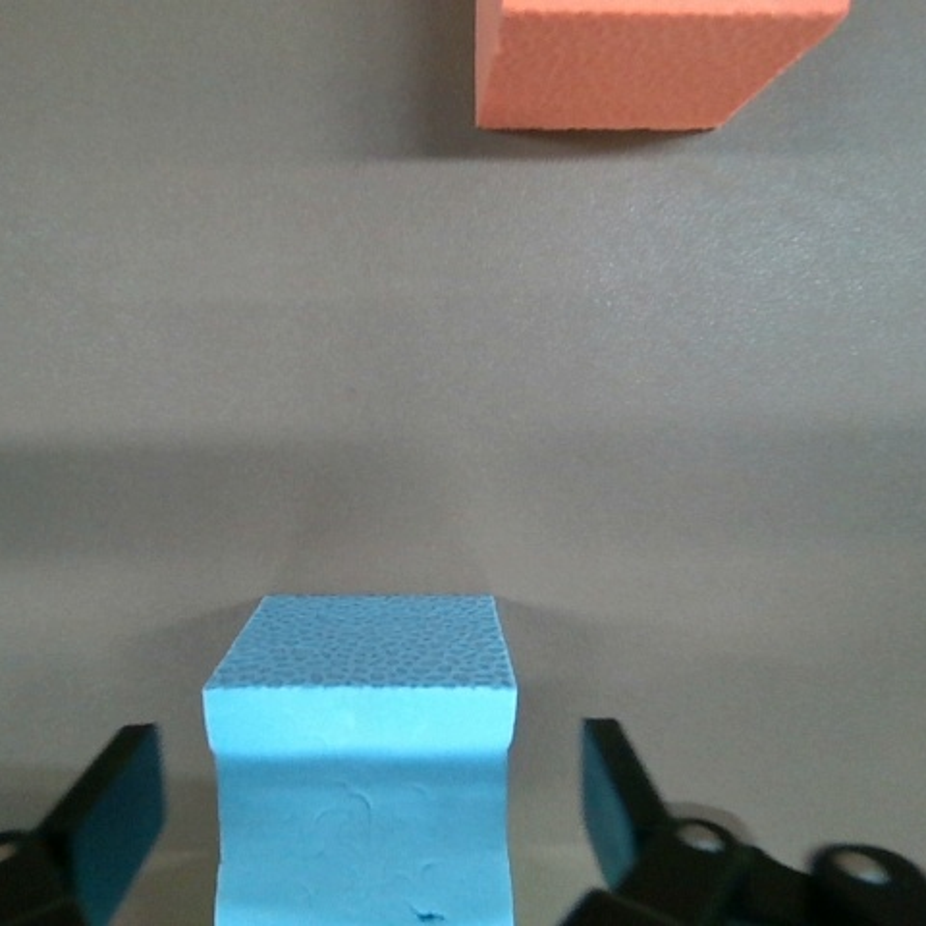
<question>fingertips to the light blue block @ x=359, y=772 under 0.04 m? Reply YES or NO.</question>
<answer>YES</answer>
